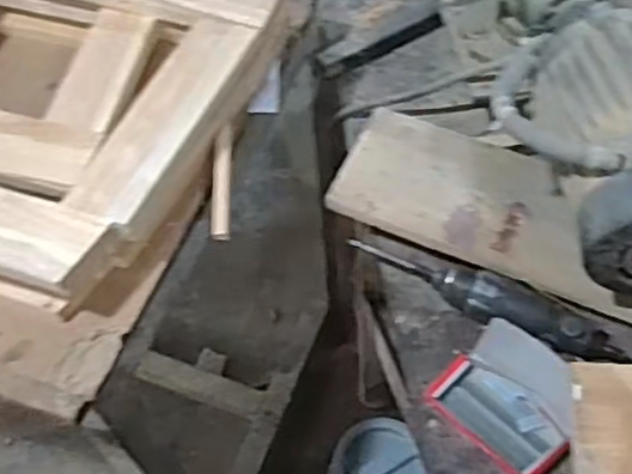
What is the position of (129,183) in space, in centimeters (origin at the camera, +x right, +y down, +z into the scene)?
(-18.2, -5.2, 77.3)

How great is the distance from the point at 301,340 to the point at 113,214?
0.922 m

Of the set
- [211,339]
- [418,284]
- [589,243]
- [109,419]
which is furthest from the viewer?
[211,339]

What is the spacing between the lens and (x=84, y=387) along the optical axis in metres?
0.752

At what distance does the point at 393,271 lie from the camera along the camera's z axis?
35.43 inches

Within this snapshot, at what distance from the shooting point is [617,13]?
80.1 cm

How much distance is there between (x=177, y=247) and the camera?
840 mm

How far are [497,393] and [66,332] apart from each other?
44.0cm

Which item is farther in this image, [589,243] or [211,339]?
[211,339]

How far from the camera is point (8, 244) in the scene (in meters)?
0.752

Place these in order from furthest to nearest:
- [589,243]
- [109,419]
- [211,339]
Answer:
1. [211,339]
2. [109,419]
3. [589,243]

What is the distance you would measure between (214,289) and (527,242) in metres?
1.001

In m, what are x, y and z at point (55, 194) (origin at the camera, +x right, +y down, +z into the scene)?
(-0.257, -0.042, 0.783)

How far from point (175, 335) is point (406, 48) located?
83.2 cm

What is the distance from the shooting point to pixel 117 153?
0.797 metres

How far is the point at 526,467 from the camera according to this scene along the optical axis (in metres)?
0.761

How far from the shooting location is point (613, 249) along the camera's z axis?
0.716 m

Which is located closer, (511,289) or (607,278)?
(607,278)

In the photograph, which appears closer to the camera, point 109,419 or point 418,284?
point 109,419

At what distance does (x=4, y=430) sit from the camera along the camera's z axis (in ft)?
5.272

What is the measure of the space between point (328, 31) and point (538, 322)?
54.2cm

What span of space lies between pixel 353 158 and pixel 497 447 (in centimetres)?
36.1

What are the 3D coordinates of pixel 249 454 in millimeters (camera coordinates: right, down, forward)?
(-124, 404, 1465)
